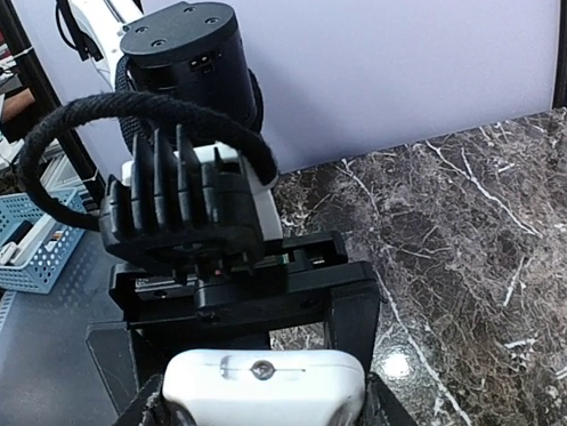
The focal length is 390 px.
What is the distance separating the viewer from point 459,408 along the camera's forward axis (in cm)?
34.6

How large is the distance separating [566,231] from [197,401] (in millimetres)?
570

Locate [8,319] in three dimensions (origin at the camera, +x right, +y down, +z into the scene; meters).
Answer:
(-0.490, 0.198, 0.564)

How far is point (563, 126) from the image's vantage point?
62.1 centimetres

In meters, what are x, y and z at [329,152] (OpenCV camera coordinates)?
(0.086, -0.113, 0.726)

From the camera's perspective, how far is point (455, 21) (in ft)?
1.939

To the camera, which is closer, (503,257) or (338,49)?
(503,257)

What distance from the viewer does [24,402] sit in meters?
0.434

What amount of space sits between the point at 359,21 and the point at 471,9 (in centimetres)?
21.9

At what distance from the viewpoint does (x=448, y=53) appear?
2.062 ft

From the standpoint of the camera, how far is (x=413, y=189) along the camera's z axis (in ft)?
1.963

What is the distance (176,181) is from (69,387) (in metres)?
0.515

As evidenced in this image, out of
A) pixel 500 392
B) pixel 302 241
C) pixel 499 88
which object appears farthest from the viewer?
pixel 499 88

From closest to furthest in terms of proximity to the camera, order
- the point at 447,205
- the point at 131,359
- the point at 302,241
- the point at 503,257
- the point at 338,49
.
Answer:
the point at 131,359 → the point at 302,241 → the point at 503,257 → the point at 447,205 → the point at 338,49

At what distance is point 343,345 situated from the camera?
13.7 cm

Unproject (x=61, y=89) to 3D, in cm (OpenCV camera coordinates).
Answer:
(-39.4, -21.7, 59.2)

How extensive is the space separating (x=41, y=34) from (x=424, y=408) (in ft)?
2.512

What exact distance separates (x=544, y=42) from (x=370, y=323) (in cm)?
80.3

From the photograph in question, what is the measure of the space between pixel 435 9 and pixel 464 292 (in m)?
0.467

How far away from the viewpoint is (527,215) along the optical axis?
1.642 ft

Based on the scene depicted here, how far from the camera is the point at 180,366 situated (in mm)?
84

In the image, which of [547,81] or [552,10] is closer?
[552,10]

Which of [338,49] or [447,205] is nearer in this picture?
[447,205]
